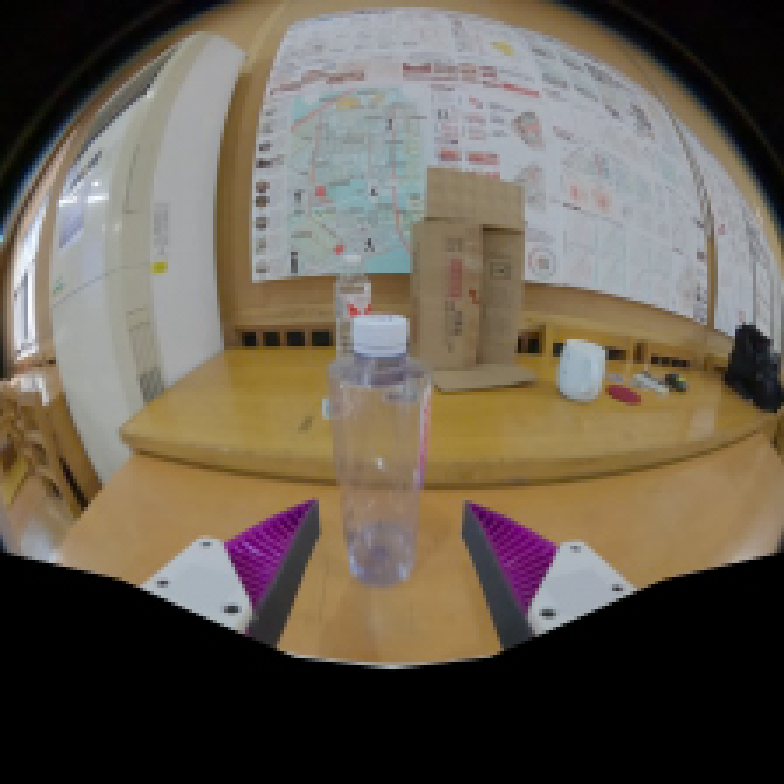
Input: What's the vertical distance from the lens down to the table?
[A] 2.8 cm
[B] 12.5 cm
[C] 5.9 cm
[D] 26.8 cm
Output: D
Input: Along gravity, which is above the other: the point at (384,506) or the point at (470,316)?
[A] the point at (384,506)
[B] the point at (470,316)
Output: B
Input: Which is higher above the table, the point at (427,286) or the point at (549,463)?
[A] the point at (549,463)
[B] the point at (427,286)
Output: B
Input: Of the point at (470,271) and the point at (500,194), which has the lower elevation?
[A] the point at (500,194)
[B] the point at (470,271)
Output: B
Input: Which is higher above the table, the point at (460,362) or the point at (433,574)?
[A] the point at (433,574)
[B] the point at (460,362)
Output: B
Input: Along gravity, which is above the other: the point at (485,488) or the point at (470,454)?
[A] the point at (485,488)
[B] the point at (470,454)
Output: B
